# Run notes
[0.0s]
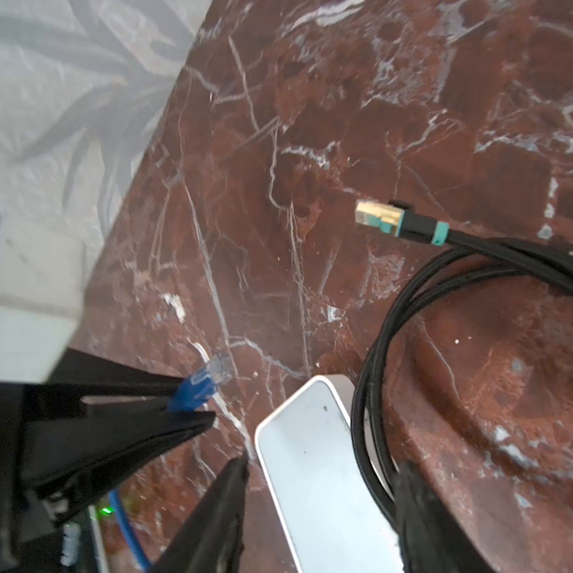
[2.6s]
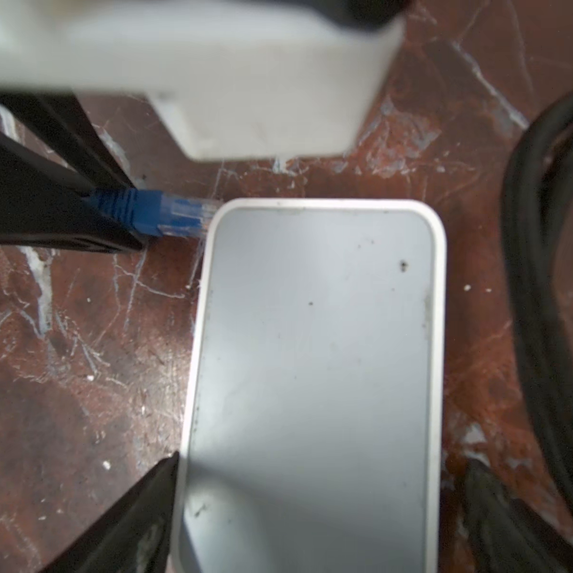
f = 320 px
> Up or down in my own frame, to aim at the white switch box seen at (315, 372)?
up
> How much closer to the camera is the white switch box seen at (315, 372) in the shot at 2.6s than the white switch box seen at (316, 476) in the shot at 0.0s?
3.4 in
